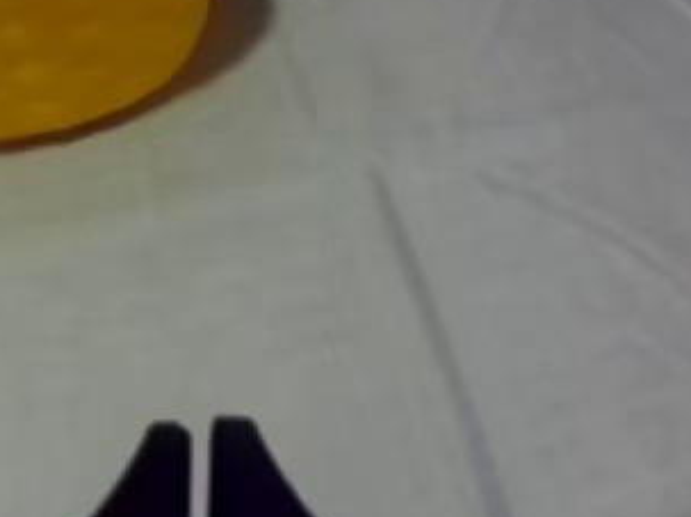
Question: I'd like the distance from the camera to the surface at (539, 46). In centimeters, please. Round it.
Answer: 37

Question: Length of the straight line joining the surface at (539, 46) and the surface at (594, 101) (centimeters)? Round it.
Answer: 4

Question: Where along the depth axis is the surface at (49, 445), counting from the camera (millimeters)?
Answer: 270

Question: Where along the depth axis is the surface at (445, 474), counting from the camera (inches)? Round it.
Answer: 11

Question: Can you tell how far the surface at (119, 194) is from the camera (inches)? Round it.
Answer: 13

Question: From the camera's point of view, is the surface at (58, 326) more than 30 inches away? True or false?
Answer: False

